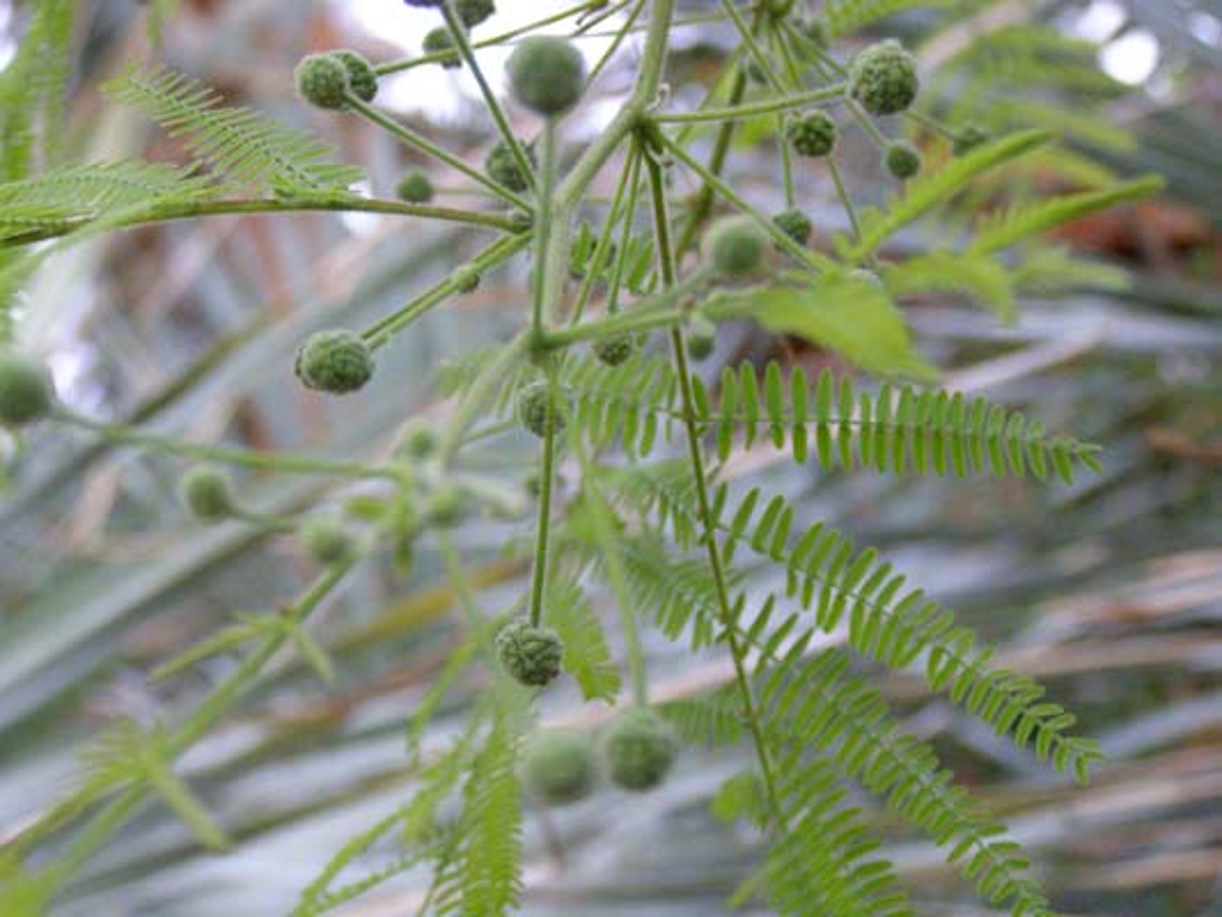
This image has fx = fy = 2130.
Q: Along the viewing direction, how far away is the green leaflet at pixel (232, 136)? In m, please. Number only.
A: 0.219
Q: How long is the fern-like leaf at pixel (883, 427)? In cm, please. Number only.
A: 4.0
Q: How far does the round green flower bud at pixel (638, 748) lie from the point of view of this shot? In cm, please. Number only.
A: 19.9
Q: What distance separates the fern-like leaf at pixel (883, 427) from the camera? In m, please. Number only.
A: 0.215
